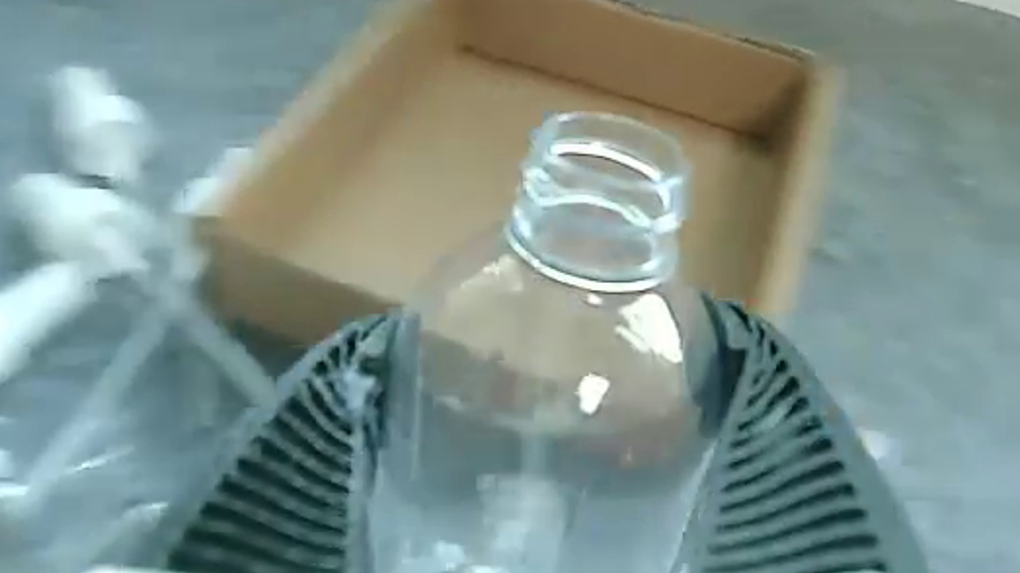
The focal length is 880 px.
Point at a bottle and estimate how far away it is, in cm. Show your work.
Pixel: (554, 400)
Opposite edges: (391, 369), (718, 369)
Span in the image = 718 − 391 = 327 px
Actual span ≈ 4.0 cm
Depth = focal length × actual span / span in the image = 880 × 4.0 / 327 = 10.8 cm
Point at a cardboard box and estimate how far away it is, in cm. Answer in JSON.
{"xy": [391, 162], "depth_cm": 30.8}
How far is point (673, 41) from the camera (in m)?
0.324
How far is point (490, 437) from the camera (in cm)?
10.2
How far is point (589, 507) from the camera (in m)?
0.105
